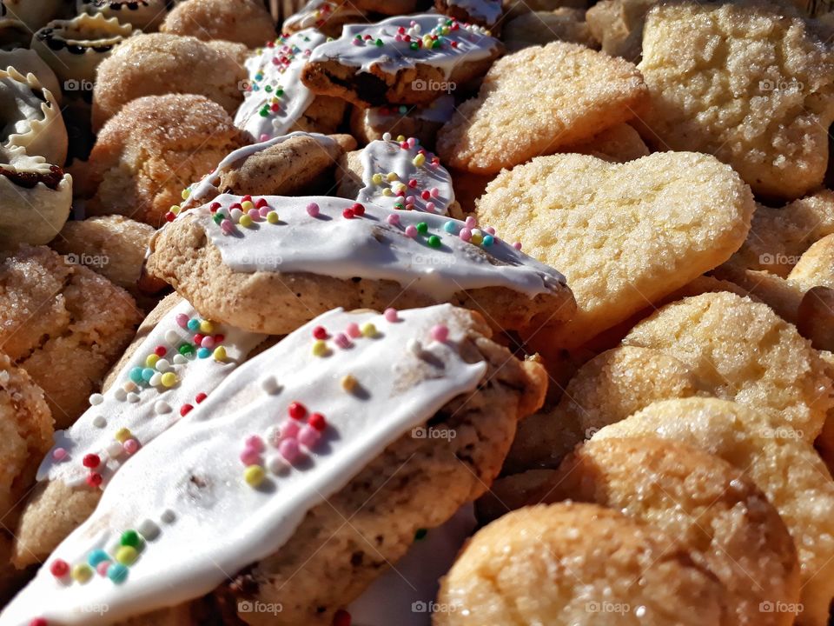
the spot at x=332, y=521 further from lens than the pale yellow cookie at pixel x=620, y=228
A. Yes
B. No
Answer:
B
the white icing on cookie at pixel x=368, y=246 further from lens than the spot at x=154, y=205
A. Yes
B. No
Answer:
B
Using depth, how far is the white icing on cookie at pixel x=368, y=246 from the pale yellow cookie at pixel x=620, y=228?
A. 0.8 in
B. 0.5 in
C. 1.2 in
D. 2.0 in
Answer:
D
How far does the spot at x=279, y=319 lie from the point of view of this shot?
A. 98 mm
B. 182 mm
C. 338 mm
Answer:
B
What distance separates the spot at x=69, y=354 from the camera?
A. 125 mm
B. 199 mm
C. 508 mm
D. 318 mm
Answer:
B
